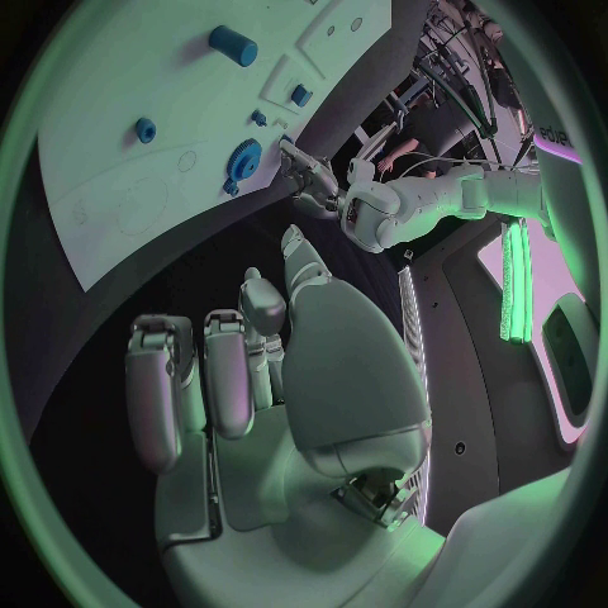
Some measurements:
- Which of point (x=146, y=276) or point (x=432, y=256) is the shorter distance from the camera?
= point (x=146, y=276)
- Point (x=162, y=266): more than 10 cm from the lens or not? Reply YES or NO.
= YES
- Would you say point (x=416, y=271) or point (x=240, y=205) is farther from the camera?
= point (x=416, y=271)
